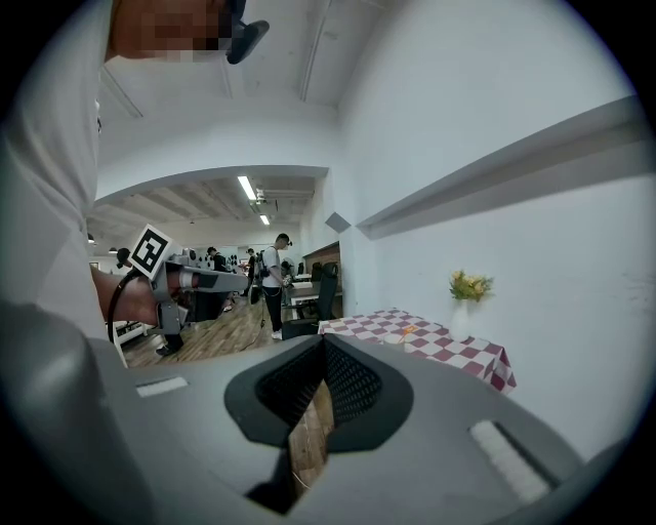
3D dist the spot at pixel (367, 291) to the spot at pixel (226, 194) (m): 4.83
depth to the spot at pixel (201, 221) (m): 4.95
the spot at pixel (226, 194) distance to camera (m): 3.97
